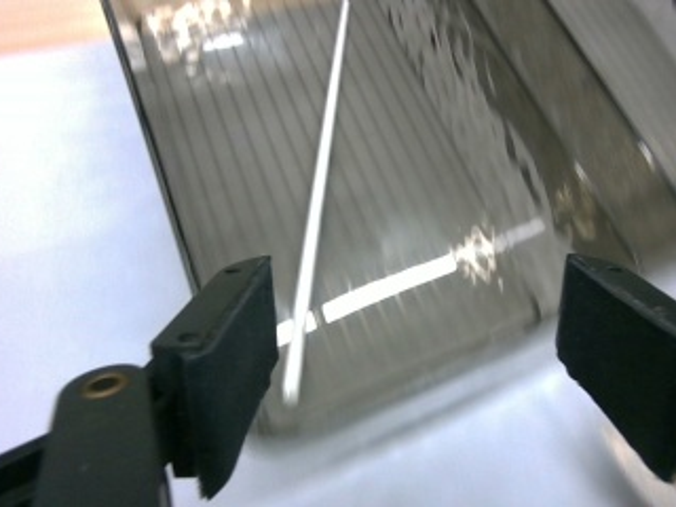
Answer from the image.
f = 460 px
Is pixel (195, 412) further back in the scene than the thin white stick at (317, 191)? (Y/N)
N
Say which is more distant from the camera: the ribbed smoky bin at (442, 159) or pixel (609, 345).
the ribbed smoky bin at (442, 159)
Estimate the real-world distance between the thin white stick at (317, 191) and the ribbed smoky bin at (442, 159). No need to be exact.
roughly 3in
camera to pixel (243, 324) distance pls
No need to be exact.
roughly 3in
From where this photo was taken, how far away is pixel (250, 34)? No need to be exact.
roughly 11in
Which would the camera see as farther away: pixel (655, 43) or pixel (444, 408)?
pixel (655, 43)
Say how far pixel (609, 345) is from pixel (239, 341). No need to be exact.
roughly 3in
So how far away from us is pixel (239, 341) in this picture? No need to be exact.
roughly 3in
